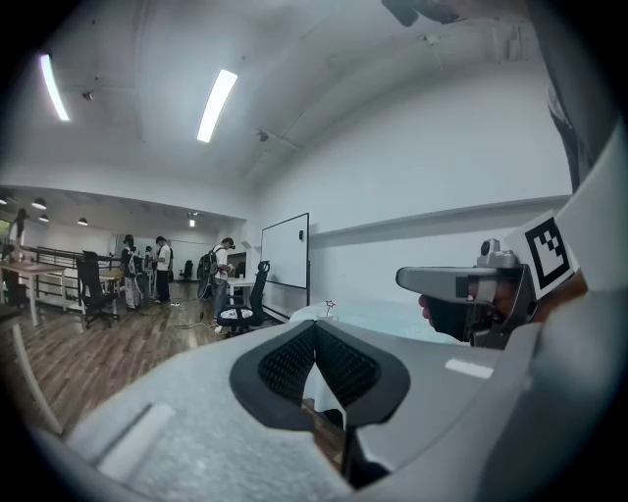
**Straight-line distance, point (214,324) to point (281,320)?
Options: 2.47 m | 0.64 m | 1.25 m | 0.32 m**
1.25 m

**Say which is nearer to the lens: point (281,320) or point (292,227).
Options: point (292,227) | point (281,320)**
point (292,227)

**Point (249,184) further away than point (214,324)?
Options: No | Yes**
Yes

**Say how far point (443,235) is from point (238,201).
Options: 7.07 m | 3.80 m | 1.10 m | 2.05 m**
3.80 m

**Give me the direct distance from point (400,172) to point (249,184).
Options: 3.48 m | 2.08 m | 1.25 m | 5.82 m**
3.48 m

**How much distance separates the camera from point (238,201)?
Options: 3.25 m | 0.36 m | 0.75 m | 1.56 m**
3.25 m

**Estimate the camera's range to point (400,172).
Options: 0.34 m | 0.19 m | 0.64 m | 1.18 m**
1.18 m

**What is the depth value of point (443,235)?
Options: 0.26 m | 1.03 m | 0.13 m | 0.52 m**
1.03 m

